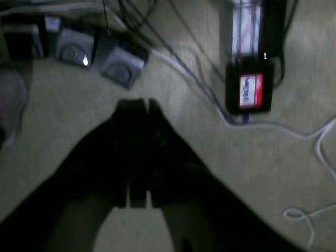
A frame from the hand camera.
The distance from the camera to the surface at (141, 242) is 902 millimetres.
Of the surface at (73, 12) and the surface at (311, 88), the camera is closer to the surface at (73, 12).
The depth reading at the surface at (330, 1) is 594 millimetres.
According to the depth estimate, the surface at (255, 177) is 823 millimetres from the camera.
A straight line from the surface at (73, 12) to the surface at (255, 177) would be 703 millimetres long.
